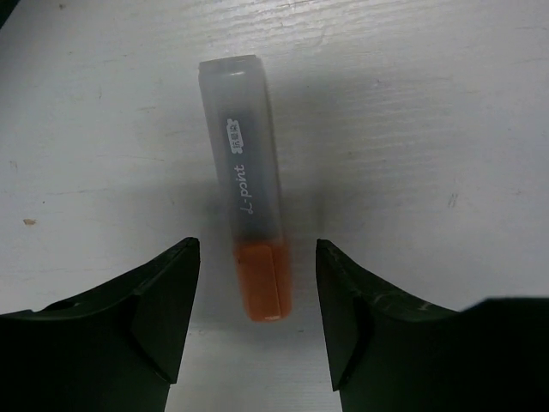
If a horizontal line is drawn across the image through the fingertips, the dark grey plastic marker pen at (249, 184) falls above it.
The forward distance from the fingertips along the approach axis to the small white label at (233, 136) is 2.0 centimetres.
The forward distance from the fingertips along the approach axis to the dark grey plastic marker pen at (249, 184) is 1.1 centimetres.
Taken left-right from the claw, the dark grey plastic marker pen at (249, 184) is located 0.2 centimetres left.
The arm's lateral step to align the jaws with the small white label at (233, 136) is 0.8 centimetres left.
